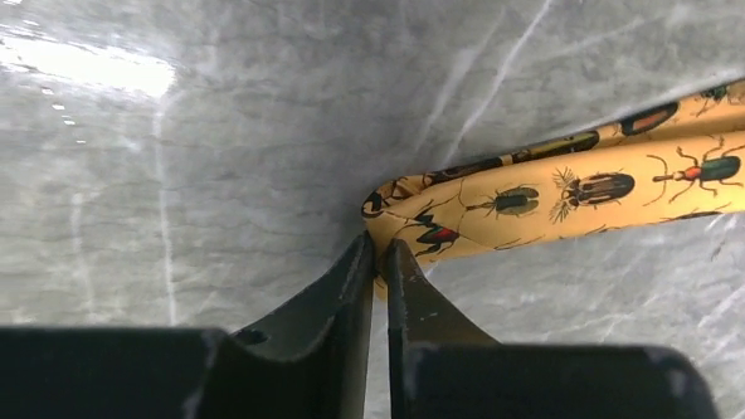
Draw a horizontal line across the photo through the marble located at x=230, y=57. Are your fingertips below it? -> Yes.
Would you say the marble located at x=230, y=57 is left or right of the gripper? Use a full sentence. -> With respect to the fingers, the marble located at x=230, y=57 is located on the left.
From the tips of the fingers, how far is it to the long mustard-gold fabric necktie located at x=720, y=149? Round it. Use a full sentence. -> The distance separating the long mustard-gold fabric necktie located at x=720, y=149 from the fingertips is 12 centimeters.
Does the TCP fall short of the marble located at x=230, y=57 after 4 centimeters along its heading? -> no
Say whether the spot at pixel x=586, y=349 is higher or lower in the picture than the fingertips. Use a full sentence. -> In the picture, the spot at pixel x=586, y=349 appears lower than the fingertips.
